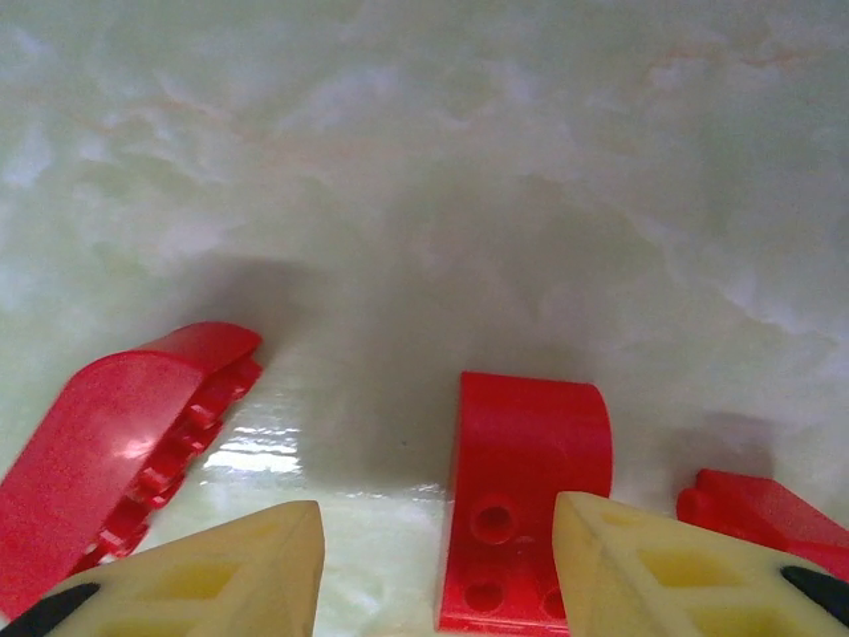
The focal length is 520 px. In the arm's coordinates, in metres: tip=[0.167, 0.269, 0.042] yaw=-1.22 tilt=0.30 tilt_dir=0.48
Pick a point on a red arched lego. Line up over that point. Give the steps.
Red arched lego: at (524, 451)
Where the gripper would land: (440, 474)
Error right in the picture ≈ 0.017 m
Error up in the picture ≈ 0.008 m
Picture right, in the arm's axes = (cos(yaw), sin(yaw)) = (cos(-1.22), sin(-1.22)) = (0.344, -0.939)
Picture up, in the arm's axes = (-sin(yaw), cos(yaw)) = (0.939, 0.344)
Move = error right × picture right + error up × picture up = 0.017 × (0.344, -0.939) + 0.008 × (0.939, 0.344) = (0.013, -0.013) m
Goal = tip + move = (0.167, 0.269) + (0.013, -0.013) = (0.180, 0.256) m
Distance to move = √(0.013² + (-0.013)²) = 0.018 m
Lined up to begin with (within 0.02 m)? 0.018 < 0.02, so yes
